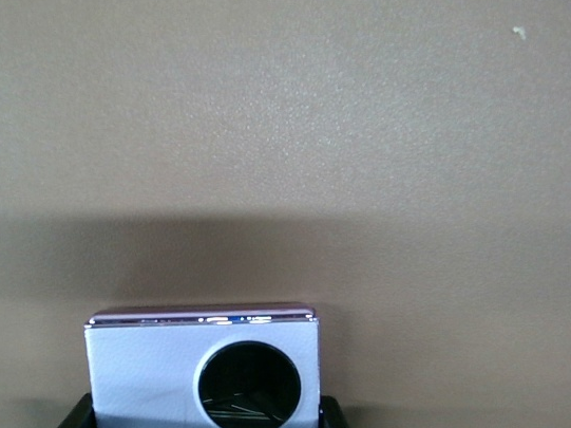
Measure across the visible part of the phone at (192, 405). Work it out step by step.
True span ≈ 7.1 cm
Edges: (93, 408), (319, 403)
Apparent span = sqrt((319 - 93)^2 + (408 - 403)^2) = 226 px
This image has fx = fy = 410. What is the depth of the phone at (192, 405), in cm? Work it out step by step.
Depth = focal length * true span / apparent span = 410 * 7.1 / 226 = 12.9 cm
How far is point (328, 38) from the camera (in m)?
0.12
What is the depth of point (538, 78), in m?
0.12
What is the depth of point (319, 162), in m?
0.13
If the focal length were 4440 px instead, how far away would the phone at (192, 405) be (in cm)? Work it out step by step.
Depth = focal length * true span / apparent span = 4440 * 7.1 / 226 = 139.5 cm
